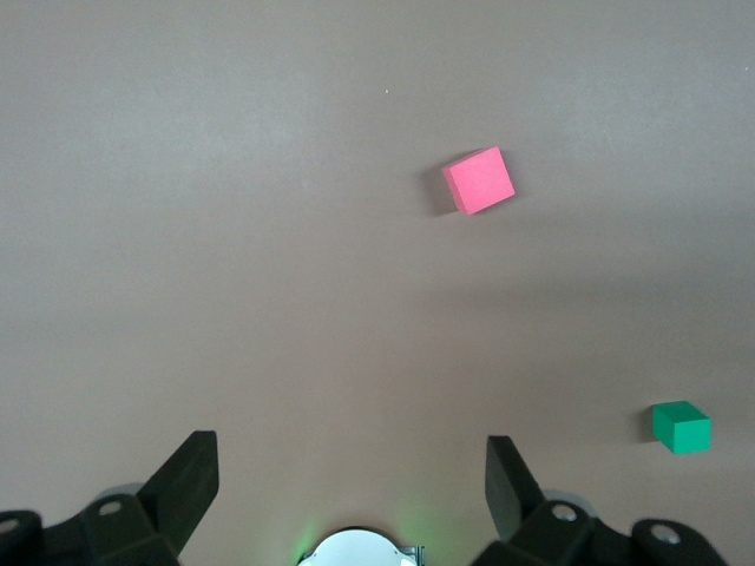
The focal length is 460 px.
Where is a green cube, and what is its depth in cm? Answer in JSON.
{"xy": [680, 425], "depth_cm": 61.4}
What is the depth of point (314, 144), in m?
0.565
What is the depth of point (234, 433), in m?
0.665
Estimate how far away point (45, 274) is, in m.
0.603
